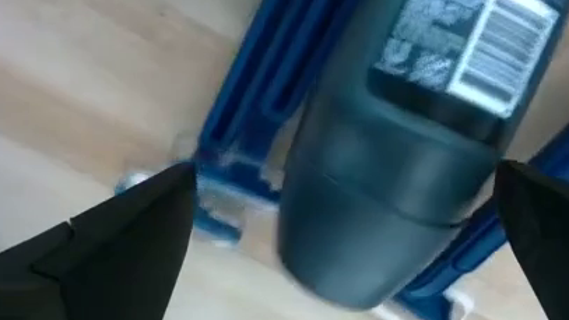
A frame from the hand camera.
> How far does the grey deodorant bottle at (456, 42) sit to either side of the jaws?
1.6 cm to the right or so.
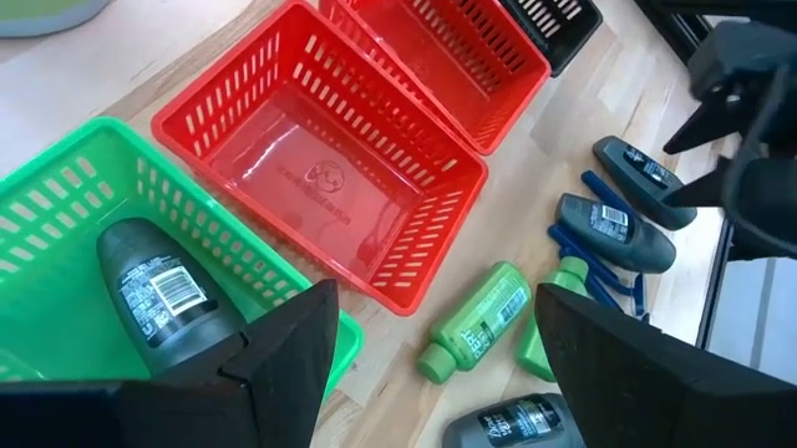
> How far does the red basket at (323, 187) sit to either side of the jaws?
6.2 cm to the left or so.
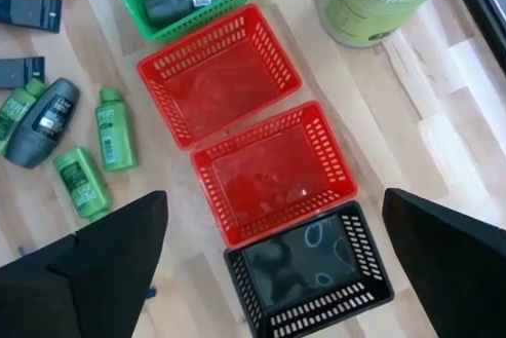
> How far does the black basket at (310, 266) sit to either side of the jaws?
6.0 cm to the right or so.
